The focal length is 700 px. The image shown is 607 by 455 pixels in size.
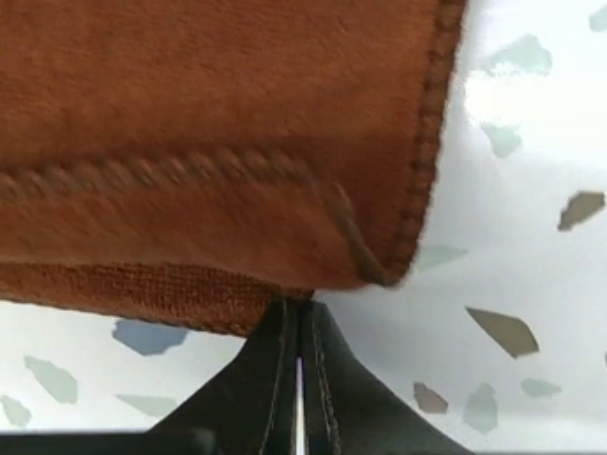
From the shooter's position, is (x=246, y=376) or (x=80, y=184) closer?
(x=246, y=376)

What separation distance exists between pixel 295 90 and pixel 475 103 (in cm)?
3.3

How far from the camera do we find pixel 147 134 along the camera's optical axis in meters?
0.135

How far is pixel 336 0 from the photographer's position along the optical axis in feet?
0.394

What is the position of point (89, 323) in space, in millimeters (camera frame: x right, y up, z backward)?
(-49, -22, -158)

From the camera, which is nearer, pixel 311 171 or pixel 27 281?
pixel 311 171

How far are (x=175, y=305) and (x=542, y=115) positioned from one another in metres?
0.085

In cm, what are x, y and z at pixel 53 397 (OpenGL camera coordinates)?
(-6.1, -4.2, -16.9)

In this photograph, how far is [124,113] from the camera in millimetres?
135

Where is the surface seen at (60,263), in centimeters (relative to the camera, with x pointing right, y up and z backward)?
(-5.3, -0.8, -15.1)

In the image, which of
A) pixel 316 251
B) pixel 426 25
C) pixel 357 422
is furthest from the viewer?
pixel 316 251

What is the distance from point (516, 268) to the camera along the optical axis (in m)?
0.142

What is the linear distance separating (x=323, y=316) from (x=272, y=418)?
48 millimetres

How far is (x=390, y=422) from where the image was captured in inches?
3.29

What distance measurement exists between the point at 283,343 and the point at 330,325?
0.014 m

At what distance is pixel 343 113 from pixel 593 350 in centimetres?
7.6

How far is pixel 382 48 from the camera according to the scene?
0.400 ft

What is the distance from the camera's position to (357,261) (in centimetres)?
13.8

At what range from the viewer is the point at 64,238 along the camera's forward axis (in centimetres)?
14.7

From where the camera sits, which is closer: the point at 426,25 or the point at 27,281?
the point at 426,25

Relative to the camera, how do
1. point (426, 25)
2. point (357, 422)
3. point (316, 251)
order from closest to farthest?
point (357, 422), point (426, 25), point (316, 251)

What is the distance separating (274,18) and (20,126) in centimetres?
5.6

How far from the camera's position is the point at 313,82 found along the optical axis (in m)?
0.127
